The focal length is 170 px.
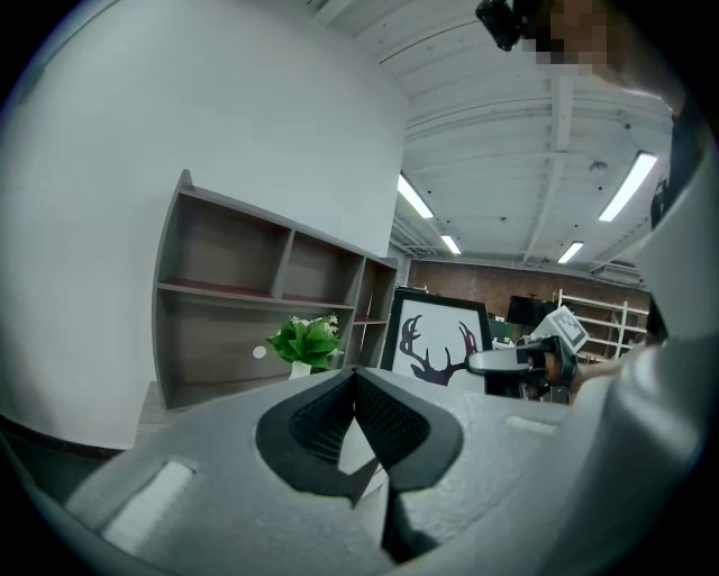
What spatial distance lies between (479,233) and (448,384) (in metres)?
4.457

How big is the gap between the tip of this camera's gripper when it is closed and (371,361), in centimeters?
85.0

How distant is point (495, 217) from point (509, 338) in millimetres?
2226

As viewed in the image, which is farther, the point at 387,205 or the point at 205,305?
the point at 387,205

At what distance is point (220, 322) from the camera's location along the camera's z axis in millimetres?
440

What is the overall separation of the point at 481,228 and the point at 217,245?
171.74 inches

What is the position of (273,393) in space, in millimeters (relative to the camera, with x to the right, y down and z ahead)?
(-45, 56, 74)

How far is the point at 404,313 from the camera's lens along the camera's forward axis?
0.799 ft

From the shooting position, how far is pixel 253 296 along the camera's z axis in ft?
1.329

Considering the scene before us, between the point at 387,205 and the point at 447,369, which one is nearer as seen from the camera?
the point at 447,369

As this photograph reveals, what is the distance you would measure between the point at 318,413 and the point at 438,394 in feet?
0.200

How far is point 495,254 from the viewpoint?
163.05 inches

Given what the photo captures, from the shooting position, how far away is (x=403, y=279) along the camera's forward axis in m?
4.885

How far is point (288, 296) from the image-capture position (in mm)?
542

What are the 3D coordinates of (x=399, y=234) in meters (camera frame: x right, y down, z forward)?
(1.051, -1.356, 4.293)

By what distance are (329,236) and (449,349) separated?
61.0cm

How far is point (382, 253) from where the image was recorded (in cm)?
98.0

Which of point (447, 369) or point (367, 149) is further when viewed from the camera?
point (367, 149)

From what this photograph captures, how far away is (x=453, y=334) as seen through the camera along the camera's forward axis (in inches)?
8.33

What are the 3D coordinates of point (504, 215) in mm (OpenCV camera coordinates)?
(2674, -1299, 2420)

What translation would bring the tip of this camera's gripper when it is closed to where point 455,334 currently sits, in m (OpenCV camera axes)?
(0.125, 0.014, 0.101)

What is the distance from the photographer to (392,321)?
0.783ft

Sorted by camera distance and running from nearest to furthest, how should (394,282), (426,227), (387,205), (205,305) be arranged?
(205,305)
(394,282)
(387,205)
(426,227)

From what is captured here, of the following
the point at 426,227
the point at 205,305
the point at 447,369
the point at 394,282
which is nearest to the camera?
the point at 447,369

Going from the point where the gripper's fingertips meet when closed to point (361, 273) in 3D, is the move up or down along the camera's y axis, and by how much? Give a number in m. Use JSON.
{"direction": "up", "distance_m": 0.102}

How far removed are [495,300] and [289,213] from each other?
5594mm

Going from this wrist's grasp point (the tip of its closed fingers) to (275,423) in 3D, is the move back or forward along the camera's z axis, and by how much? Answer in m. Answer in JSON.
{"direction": "back", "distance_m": 0.060}
